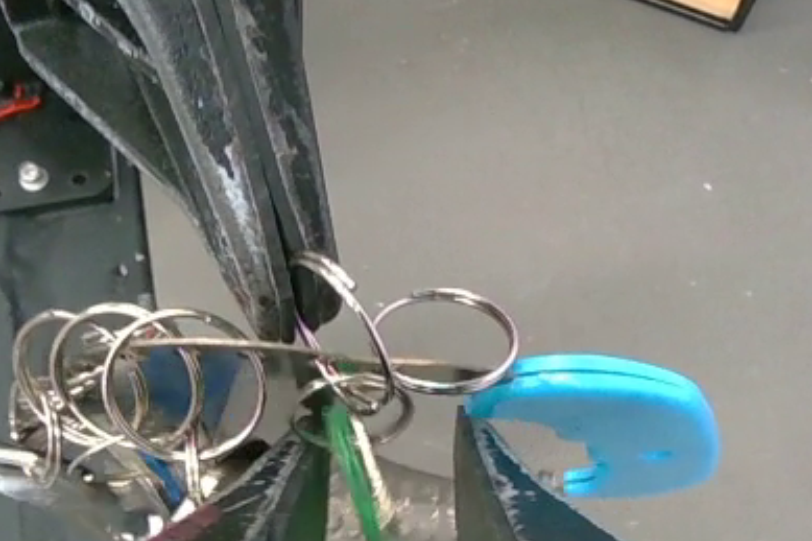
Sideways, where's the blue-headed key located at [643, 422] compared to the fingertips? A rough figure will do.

right by 0.05 m

